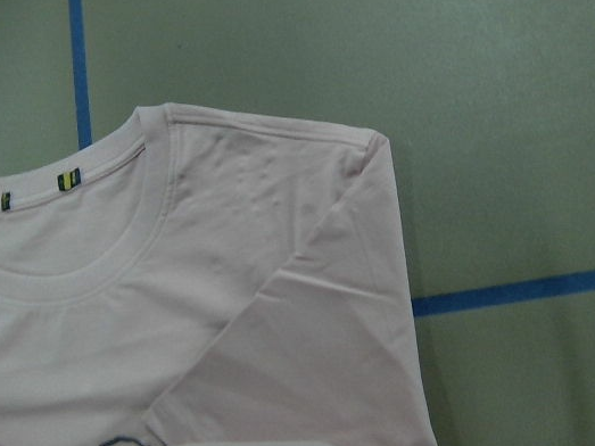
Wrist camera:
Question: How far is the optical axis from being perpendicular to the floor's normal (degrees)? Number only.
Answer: 74

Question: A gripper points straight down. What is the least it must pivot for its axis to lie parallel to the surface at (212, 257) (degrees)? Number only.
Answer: 90

